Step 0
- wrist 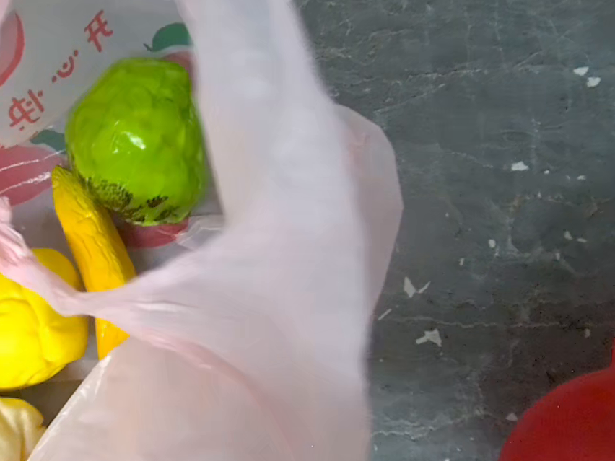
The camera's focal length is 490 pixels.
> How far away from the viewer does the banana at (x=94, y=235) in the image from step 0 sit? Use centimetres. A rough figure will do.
22
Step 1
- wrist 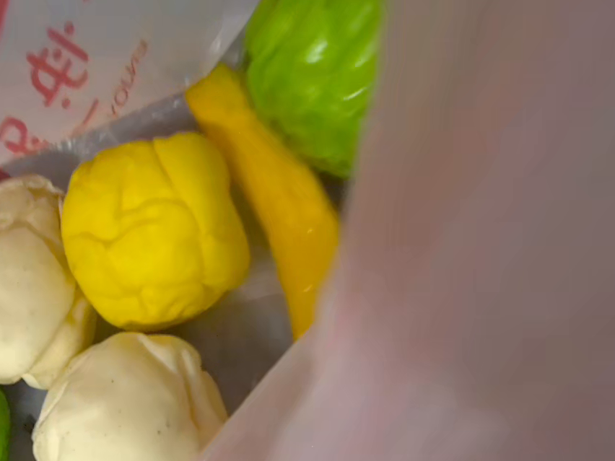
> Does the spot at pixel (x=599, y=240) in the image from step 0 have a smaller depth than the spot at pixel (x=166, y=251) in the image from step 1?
nope
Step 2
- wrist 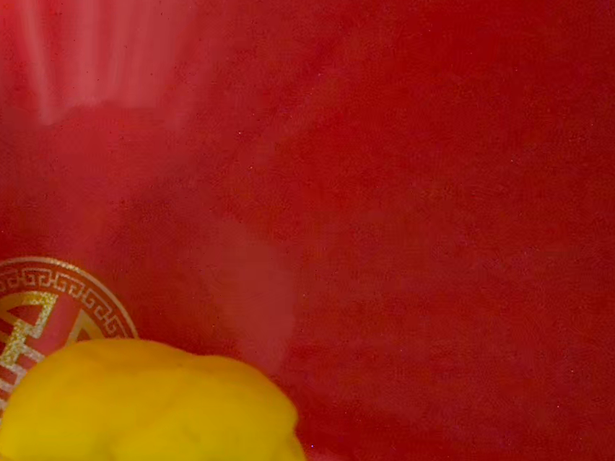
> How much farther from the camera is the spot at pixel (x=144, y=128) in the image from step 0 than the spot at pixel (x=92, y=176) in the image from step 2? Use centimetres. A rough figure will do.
9
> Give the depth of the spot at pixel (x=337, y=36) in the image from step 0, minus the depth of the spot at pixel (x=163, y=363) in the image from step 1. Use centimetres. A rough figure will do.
15
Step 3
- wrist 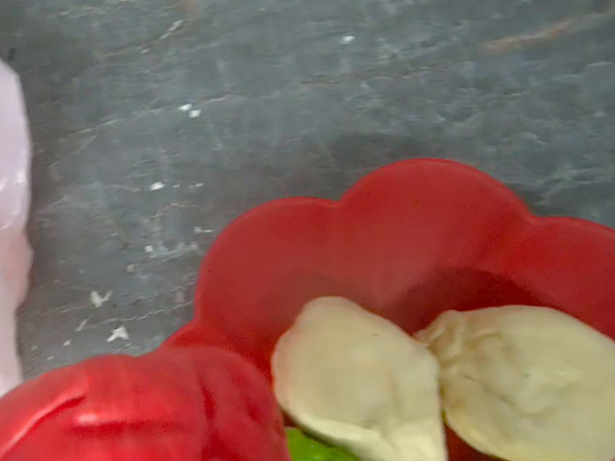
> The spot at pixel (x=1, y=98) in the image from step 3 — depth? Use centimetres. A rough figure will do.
22
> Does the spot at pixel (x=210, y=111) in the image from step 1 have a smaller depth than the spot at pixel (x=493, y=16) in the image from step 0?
yep
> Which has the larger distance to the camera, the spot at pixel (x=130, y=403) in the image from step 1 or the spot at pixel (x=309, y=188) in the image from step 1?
spot at pixel (x=309, y=188) in the image from step 1
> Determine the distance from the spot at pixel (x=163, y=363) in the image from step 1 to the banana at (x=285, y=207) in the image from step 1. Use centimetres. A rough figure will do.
7
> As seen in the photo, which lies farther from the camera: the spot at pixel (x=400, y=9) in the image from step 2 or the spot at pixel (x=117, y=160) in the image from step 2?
spot at pixel (x=117, y=160) in the image from step 2
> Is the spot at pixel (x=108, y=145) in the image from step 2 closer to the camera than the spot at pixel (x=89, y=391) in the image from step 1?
yep
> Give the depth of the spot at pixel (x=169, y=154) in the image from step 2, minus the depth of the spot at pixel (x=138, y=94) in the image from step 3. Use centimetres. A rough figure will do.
-20
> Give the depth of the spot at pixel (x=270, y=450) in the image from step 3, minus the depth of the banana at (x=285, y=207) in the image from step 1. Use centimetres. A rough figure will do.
-11
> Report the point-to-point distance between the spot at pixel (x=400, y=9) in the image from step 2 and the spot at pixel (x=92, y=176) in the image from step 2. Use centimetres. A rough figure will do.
7
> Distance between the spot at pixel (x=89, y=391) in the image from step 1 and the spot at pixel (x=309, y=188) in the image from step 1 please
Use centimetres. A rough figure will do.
10
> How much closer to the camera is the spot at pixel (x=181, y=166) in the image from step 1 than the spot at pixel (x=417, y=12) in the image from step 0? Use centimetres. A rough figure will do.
15
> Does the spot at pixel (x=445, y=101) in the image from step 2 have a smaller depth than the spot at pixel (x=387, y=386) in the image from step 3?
yep
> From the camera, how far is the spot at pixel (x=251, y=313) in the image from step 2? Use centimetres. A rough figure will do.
12
